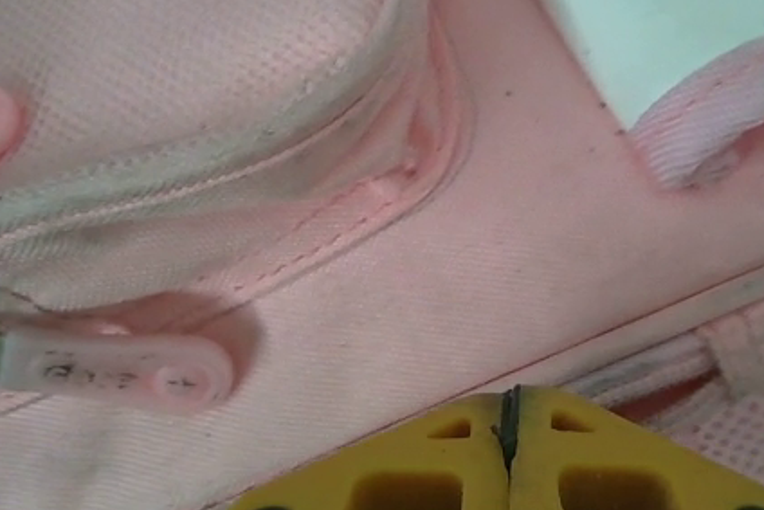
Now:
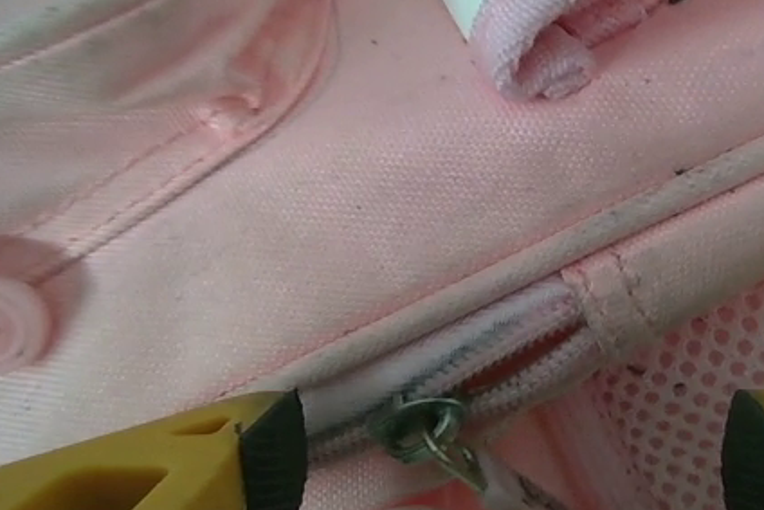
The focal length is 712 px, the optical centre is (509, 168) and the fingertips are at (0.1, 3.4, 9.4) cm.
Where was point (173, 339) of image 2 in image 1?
[343, 381]
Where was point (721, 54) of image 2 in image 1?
out of view
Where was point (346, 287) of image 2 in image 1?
[505, 340]
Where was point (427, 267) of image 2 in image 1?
[580, 323]
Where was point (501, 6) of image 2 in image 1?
[678, 121]
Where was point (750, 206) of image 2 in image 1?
out of view
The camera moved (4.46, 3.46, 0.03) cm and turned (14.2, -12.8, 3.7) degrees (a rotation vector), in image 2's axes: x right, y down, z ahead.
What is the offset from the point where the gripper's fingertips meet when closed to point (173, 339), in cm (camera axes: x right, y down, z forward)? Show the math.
In image 1: (343, 381)
Lens distortion: small
With the camera's turn undone = (343, 381) rotated by (-14.2, 12.8, -3.7) degrees = (517, 591)
Disparity in x = 517 − 173 = 344 px
Pixels from centre = 517 − 509 = 8 px
Depth = (focal length × move right − pixels from centre × move ahead) / disparity = (712 × 4.46 − 8 × 0.03) / 344 = (3175.52 − 0.24) / 344 = 3175.28 / 344 = 9.2 cm
Right of the camera = (x − centre x) × depth / focal length = (173 − 509) × 9.2 / 712 = -4.3 cm
Down from the camera = (y − centre y) × depth / focal length = (339 − 168) × 9.2 / 712 = 2.2 cm
Offset = (right, down, depth) − fingertips = (-4.3, 2.2, 9.2) − (0.1, 3.4, 9.4) = (-4.4, -1.2, -0.2) cm
Would the fingertips close on that exact spot? maybe
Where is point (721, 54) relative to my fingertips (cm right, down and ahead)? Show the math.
In image 1: out of view, so can't triangulate
Depth by eye ≈ 9.0 cm
Right of the camera = (x − centre x) × depth / focal length = (721 − 509) × 9.0 / 712 = 2.7 cm
Down from the camera = (y − centre y) × depth / focal length = (54 − 168) × 9.0 / 712 = -1.4 cm
Offset = (right, down, depth) − fingertips = (2.7, -1.4, 9.0) − (0.1, 3.4, 9.4) = (2.6, -4.8, -0.4) cm
Would the fingertips close on that exact spot? no
